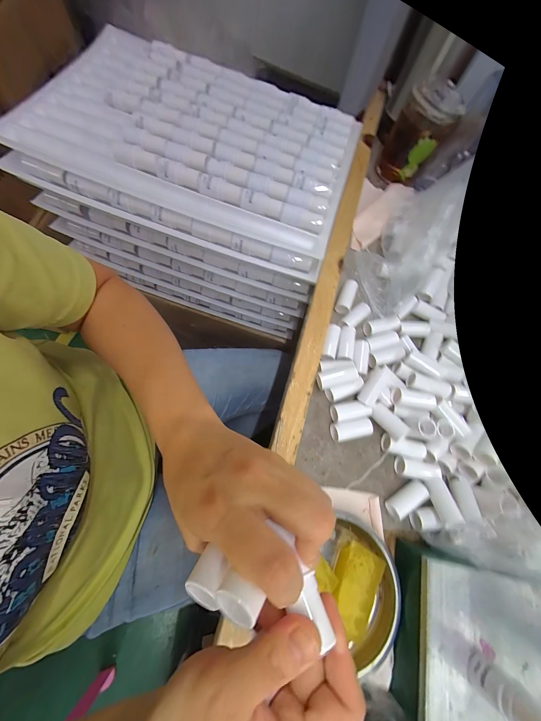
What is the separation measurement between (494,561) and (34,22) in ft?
4.12

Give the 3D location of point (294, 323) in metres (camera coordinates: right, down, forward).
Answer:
(0.047, -0.073, 0.500)

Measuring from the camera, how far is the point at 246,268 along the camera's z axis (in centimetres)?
38.7

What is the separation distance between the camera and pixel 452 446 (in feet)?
0.98

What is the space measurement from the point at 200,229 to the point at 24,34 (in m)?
0.78

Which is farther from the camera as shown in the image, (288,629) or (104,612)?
(104,612)

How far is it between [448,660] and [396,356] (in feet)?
0.94

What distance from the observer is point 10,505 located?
165 mm

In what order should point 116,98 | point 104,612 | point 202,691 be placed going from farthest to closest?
point 116,98
point 104,612
point 202,691

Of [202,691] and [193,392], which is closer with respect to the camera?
[202,691]

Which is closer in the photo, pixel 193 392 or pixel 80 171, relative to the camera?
pixel 193 392

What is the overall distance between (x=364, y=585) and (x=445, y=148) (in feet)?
2.05

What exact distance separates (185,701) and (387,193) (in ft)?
2.00

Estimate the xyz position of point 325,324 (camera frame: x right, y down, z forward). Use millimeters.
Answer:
(71, -46, 326)

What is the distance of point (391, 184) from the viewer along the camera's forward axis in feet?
1.47

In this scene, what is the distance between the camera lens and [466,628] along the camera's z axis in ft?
0.72

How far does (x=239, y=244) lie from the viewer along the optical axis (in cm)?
34.6

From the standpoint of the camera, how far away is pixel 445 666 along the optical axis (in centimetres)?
21.0

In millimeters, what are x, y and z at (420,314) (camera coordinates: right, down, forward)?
(217, -66, 365)

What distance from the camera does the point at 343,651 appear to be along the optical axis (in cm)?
13.6

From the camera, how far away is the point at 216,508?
0.13 meters

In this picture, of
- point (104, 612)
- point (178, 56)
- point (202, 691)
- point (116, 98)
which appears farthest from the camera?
point (178, 56)

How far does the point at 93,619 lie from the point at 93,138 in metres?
0.60
